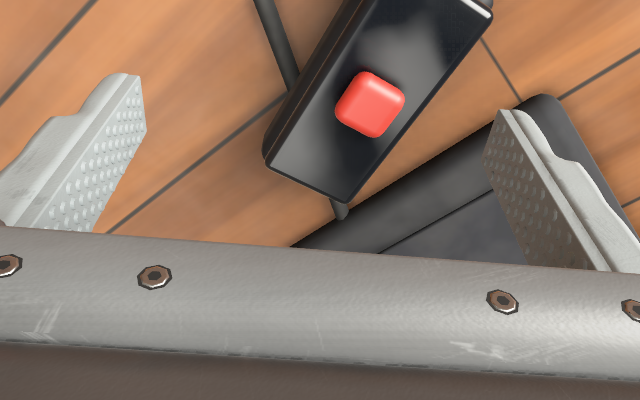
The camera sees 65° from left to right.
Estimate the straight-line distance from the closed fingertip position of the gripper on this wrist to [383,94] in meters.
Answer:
0.035

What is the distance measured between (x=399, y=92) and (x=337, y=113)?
0.95 inches

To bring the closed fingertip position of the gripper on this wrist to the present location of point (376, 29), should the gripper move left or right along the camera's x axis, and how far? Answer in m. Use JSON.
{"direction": "right", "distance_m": 0.020}

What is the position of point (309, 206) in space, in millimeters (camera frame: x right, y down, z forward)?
(-6, 3, 267)

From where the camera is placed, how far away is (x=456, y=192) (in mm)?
245

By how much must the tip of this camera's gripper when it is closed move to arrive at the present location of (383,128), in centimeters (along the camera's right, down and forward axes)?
(2.4, -0.2, 3.1)

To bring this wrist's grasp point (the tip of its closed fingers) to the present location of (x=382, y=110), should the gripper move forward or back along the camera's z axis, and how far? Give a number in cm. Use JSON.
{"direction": "forward", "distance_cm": 2.5}

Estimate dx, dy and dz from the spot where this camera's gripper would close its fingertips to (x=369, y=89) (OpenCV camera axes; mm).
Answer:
(18, -14, 21)

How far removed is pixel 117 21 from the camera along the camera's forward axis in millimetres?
209

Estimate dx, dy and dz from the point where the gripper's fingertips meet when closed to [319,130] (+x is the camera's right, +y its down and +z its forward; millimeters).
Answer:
(0, -2, 41)

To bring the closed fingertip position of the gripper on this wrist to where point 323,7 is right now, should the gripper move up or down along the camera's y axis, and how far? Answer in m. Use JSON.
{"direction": "up", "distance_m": 0.053}

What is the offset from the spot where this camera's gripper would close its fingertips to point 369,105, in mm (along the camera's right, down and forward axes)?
(18, -9, 24)

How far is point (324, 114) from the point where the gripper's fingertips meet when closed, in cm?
3.7

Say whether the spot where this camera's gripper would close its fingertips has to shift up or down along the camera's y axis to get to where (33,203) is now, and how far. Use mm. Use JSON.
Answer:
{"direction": "down", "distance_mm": 26}

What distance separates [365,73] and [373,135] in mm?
24

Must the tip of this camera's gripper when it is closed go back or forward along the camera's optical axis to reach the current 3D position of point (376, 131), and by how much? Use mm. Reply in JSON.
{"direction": "forward", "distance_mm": 31}

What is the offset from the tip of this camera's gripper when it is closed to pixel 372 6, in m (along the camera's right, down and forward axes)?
(0.018, -0.041, 0.011)

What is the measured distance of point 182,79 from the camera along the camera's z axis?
22.4 cm

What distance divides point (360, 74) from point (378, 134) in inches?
0.96

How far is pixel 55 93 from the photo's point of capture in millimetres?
229
